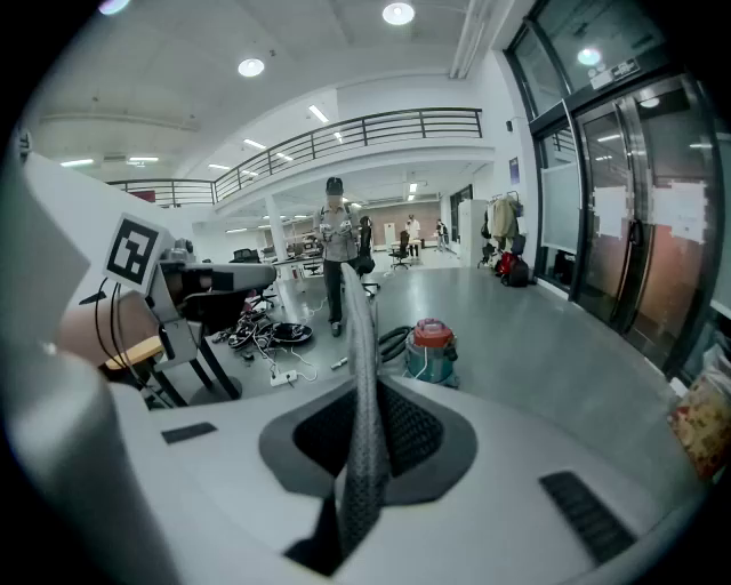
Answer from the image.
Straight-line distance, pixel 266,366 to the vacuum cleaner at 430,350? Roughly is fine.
approximately 1.5 meters
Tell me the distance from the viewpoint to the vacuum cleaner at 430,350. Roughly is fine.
approximately 0.9 meters
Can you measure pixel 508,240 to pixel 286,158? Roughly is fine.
approximately 5.7 meters
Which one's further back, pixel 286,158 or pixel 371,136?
pixel 286,158
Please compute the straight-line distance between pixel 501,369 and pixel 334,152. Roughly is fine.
approximately 5.0 meters
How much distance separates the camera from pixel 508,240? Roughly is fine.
approximately 2.8 meters
